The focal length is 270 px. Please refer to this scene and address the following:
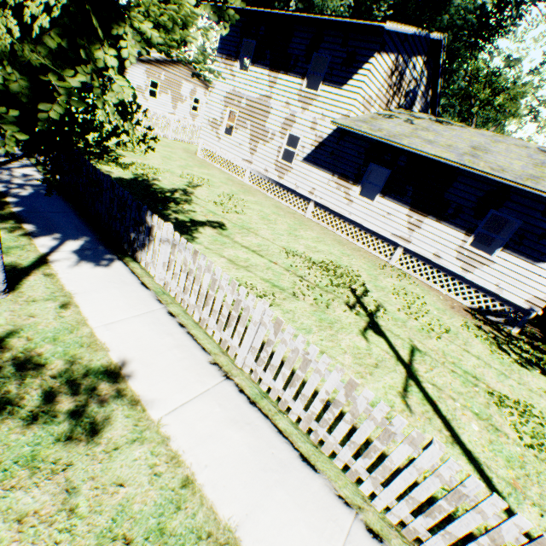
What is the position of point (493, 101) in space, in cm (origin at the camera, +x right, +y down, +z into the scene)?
(2464, -1911, 3050)

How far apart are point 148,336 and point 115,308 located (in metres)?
0.81

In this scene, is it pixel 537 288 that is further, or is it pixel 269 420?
pixel 537 288

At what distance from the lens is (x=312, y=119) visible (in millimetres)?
13625

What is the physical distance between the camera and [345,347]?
5871 millimetres

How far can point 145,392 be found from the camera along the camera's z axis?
345 centimetres

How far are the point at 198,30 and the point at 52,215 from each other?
20.1 feet

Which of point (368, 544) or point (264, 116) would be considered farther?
point (264, 116)

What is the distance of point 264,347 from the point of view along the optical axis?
395cm

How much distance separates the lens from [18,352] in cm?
332

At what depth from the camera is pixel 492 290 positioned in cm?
1027

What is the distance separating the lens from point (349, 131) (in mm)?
12633

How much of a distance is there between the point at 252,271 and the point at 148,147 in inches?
151

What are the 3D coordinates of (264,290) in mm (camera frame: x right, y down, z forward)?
(-198, 427, 6664)

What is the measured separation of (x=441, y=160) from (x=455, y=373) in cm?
729

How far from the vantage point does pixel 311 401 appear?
433 centimetres

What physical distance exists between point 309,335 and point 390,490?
2976mm

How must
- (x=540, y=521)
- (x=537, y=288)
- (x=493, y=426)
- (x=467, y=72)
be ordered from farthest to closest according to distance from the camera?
(x=467, y=72)
(x=537, y=288)
(x=493, y=426)
(x=540, y=521)

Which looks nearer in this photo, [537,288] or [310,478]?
[310,478]

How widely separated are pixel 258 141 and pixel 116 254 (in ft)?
41.6

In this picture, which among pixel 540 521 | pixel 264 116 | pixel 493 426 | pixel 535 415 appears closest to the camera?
pixel 540 521

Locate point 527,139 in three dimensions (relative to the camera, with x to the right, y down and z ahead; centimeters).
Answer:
(3387, -1776, 3631)

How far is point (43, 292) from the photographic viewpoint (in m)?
4.25
